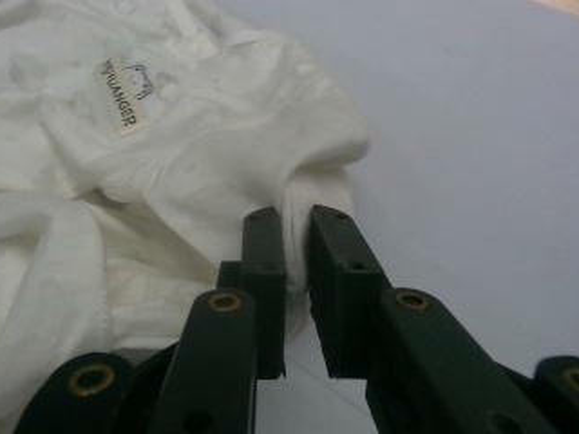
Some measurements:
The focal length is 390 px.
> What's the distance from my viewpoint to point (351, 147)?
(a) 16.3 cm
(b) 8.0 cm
(a) 16.3 cm
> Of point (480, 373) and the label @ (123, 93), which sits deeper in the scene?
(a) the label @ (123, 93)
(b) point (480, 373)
(a) the label @ (123, 93)
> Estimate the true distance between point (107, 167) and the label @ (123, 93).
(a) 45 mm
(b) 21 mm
(a) 45 mm
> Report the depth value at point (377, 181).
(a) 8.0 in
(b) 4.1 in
(a) 8.0 in
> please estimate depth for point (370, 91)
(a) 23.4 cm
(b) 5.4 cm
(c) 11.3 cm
(a) 23.4 cm
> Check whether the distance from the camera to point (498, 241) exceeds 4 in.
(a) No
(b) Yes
(b) Yes
